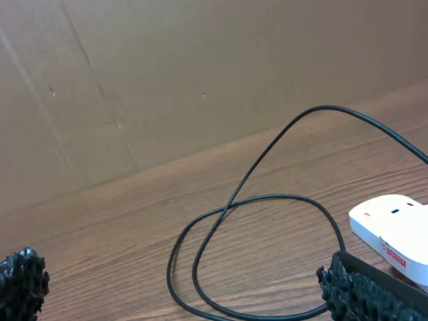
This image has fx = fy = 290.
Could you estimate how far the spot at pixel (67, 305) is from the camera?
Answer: 35.2 cm
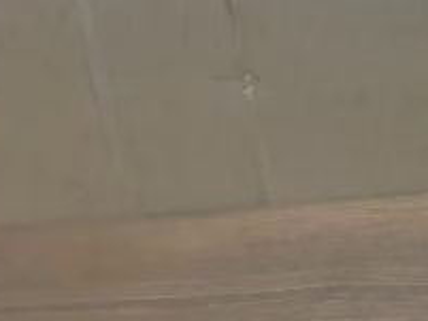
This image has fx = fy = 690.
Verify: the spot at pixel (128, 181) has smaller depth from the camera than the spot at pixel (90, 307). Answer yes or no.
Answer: no
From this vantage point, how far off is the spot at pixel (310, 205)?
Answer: 64.0 cm
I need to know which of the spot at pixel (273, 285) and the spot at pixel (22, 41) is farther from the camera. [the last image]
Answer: the spot at pixel (22, 41)
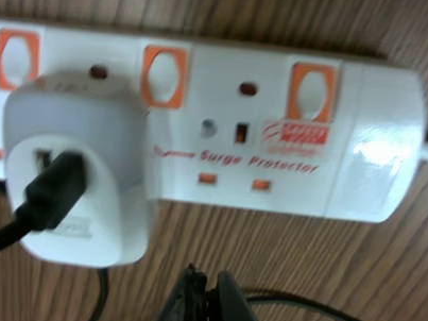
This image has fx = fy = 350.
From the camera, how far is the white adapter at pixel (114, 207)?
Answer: 11.0 cm
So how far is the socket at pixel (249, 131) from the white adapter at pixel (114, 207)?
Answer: 5.6 cm
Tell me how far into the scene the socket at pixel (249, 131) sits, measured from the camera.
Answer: 13.1 cm
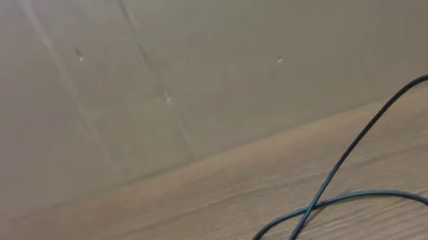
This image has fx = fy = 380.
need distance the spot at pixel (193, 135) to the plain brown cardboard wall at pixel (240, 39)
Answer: 17.8 cm
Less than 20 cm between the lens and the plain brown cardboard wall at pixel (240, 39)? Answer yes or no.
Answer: no
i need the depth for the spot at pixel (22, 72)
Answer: 65.9 cm
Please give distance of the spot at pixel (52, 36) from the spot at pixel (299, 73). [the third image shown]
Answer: 9.0 cm
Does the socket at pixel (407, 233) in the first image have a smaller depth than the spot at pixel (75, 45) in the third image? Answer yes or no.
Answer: no
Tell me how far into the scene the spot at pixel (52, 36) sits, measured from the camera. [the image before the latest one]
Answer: 12.4 cm
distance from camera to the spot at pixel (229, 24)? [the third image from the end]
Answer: 61.9 cm
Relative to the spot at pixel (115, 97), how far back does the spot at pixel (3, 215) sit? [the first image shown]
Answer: 9.0 cm
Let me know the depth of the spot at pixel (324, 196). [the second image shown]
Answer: 64.3 cm
